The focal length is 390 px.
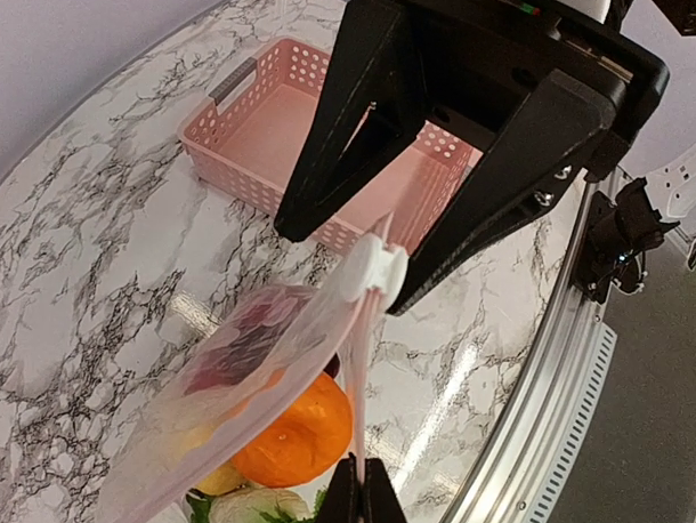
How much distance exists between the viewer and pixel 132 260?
0.386 m

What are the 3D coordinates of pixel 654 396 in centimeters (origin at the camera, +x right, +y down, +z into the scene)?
(47.2, 20.5, 43.7)

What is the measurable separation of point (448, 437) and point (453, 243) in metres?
0.352

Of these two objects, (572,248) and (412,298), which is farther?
(572,248)

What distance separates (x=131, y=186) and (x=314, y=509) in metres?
0.419

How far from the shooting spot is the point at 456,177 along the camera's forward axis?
423 mm

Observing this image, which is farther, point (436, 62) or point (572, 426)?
point (572, 426)

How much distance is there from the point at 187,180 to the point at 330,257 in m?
0.197

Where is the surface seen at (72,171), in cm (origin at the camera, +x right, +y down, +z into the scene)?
(-36.1, -12.0, 40.9)

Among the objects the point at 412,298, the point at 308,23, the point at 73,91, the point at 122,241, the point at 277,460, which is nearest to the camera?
the point at 412,298

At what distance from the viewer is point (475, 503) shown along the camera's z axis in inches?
13.86

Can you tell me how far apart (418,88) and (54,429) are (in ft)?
1.484

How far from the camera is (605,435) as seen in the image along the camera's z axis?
40.3cm

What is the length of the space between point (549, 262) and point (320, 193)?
1.512 ft

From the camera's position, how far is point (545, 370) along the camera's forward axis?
42.3cm

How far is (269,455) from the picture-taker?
199 mm

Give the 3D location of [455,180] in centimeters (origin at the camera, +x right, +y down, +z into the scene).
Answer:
(12.2, -9.2, 41.9)

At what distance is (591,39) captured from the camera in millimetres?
81

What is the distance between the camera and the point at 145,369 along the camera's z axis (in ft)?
1.144

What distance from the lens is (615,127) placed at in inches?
3.90

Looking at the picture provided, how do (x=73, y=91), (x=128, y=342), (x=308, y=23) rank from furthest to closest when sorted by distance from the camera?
(x=308, y=23)
(x=73, y=91)
(x=128, y=342)

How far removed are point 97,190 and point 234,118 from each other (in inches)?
7.70
